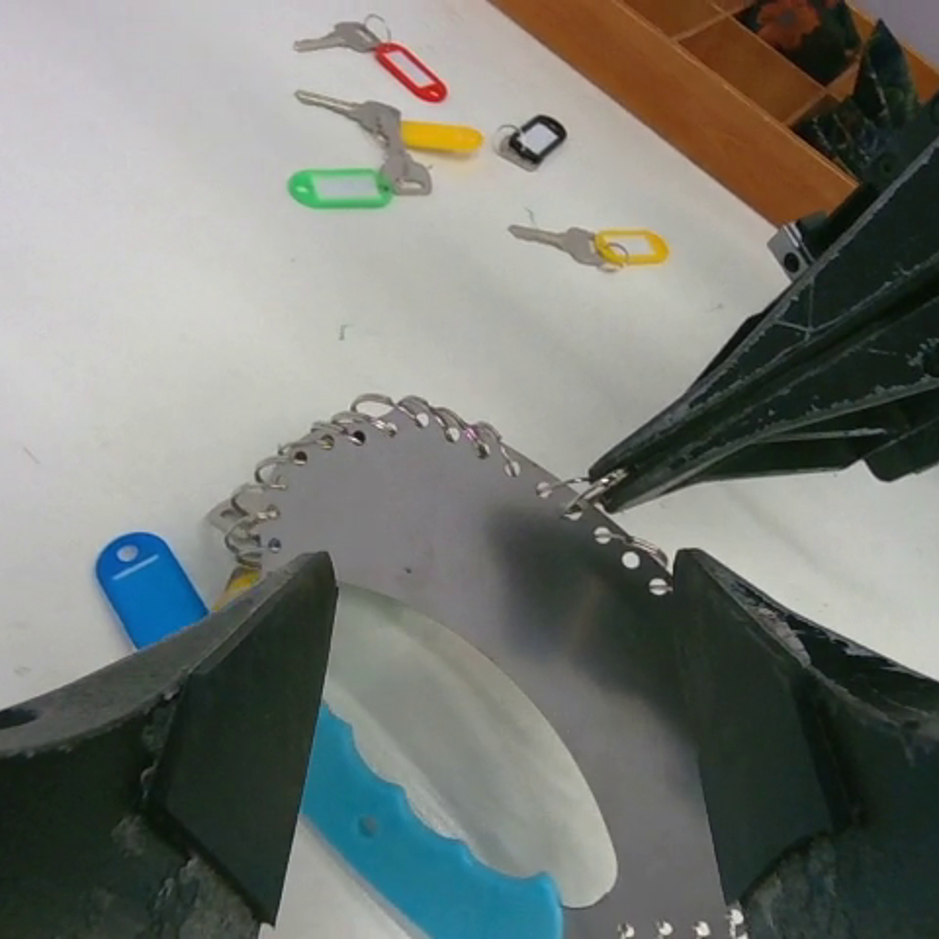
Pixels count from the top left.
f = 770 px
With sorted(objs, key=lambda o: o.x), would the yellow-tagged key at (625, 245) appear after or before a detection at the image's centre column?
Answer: After
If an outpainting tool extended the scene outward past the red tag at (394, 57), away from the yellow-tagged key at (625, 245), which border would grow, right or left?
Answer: Left
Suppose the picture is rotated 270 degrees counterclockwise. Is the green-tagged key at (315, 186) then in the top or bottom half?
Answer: Top
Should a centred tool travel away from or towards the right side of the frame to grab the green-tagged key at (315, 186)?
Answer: Away from
